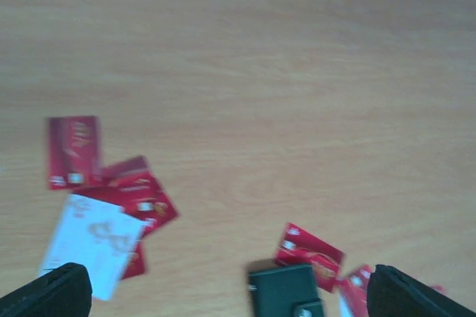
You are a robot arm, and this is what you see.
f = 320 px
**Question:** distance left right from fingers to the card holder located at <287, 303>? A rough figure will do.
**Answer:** Right 0.06 m.

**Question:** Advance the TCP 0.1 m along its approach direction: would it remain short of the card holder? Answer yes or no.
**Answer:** Yes.

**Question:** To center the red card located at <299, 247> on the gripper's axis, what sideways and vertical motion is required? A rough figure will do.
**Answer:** Right 0.08 m; down 0.18 m.

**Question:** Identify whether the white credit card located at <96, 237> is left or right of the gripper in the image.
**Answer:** Left.

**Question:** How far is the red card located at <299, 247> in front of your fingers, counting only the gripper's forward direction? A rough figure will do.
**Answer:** 0.23 m.

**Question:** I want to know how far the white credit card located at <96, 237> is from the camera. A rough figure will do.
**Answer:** 0.33 m.

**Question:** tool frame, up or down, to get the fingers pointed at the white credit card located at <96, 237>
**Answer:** Down.

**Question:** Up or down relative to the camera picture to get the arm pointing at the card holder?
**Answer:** Down.

